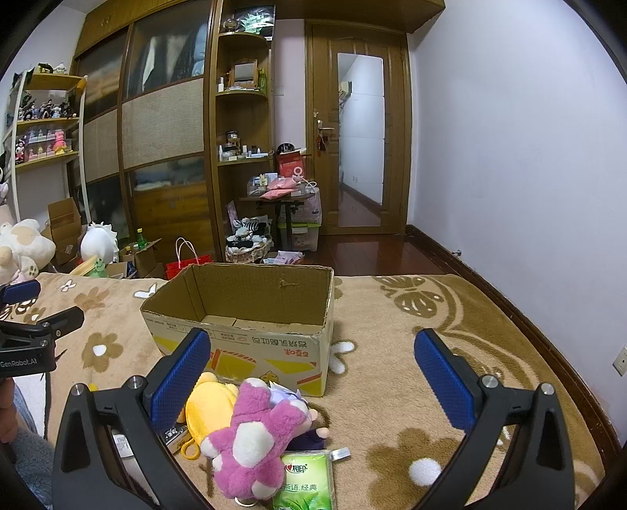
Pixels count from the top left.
The camera sees the point at (170, 319) at a depth of 0.242 metres.
The camera sees the point at (299, 297) at a depth of 0.371 metres.
The point at (365, 331) appears at a camera distance of 0.372 metres.
From the lens, the point at (417, 220) is about 2.013 metres away.
The range from the camera to the point at (507, 157) is 0.866 metres.
For the point at (261, 139) versus the point at (188, 96), closer to the camera is the point at (188, 96).
